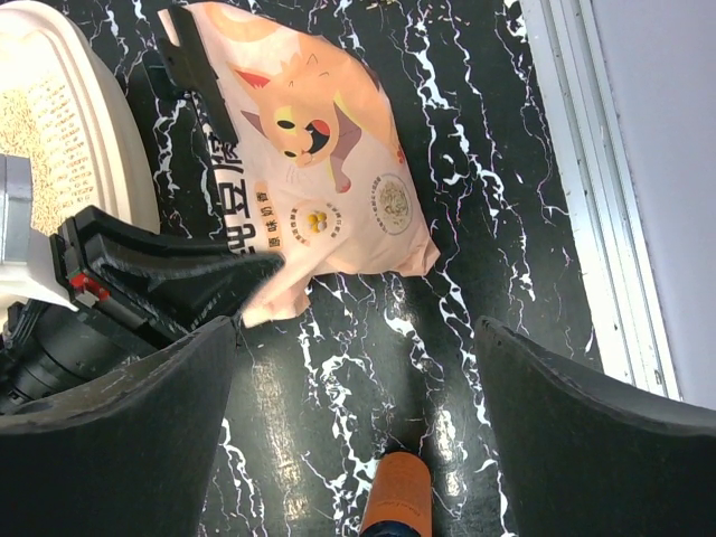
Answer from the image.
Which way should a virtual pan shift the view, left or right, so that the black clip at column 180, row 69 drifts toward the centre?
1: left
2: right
1
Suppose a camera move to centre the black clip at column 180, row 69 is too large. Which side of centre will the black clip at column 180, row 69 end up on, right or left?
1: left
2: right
2
